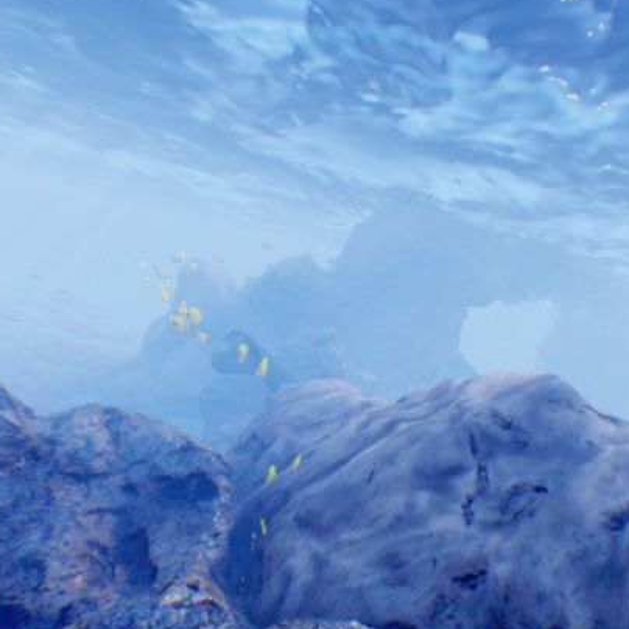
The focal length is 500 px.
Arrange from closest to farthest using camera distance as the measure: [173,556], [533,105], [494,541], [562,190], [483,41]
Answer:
[494,541]
[173,556]
[483,41]
[533,105]
[562,190]

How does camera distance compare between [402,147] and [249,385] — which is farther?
[249,385]

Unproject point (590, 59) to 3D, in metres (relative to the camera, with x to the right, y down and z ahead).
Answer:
(6.22, -5.69, 10.73)

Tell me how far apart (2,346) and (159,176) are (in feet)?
57.0

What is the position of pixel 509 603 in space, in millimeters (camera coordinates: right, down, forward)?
(1499, 2203, 3618)

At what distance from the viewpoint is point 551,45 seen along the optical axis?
35.0ft

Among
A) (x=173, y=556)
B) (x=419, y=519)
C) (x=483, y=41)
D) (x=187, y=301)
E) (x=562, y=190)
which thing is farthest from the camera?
(x=187, y=301)

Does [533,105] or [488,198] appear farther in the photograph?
[488,198]

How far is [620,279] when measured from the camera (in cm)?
3148

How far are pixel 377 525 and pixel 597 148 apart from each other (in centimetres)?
1473

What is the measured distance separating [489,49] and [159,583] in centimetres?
1235

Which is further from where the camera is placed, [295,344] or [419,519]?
[295,344]

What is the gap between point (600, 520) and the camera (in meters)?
3.78

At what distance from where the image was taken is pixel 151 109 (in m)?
23.7

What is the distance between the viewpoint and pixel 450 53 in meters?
12.2

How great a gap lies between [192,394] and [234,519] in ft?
59.6

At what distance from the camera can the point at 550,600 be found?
11.5 ft

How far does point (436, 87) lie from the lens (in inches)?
552

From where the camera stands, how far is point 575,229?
77.8 ft

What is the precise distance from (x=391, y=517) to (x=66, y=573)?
336cm

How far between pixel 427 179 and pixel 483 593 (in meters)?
20.9

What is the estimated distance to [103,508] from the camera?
6.25 m

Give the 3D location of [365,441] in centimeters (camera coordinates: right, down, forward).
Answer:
(69, 167, 647)
